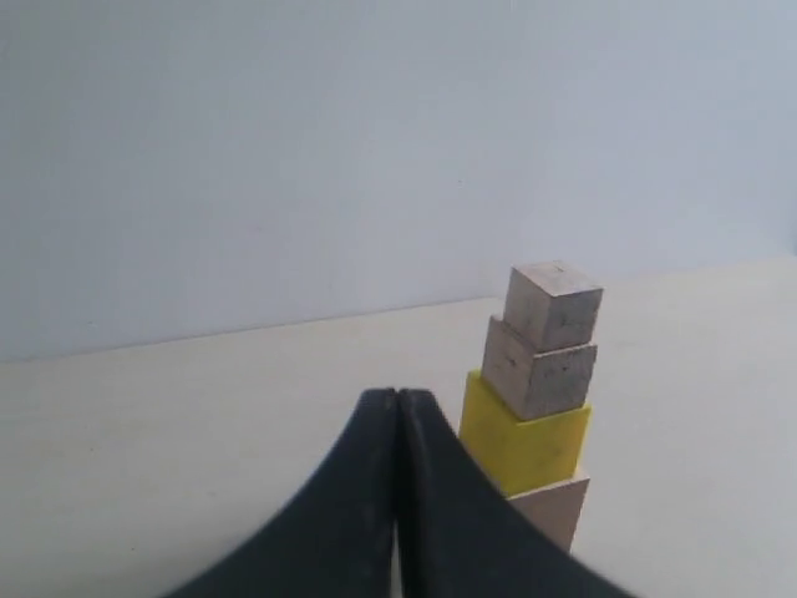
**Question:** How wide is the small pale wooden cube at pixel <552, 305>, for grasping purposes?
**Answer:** I'd put it at 5.3 cm.

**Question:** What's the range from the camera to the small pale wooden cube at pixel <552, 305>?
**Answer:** The depth is 34.7 cm.

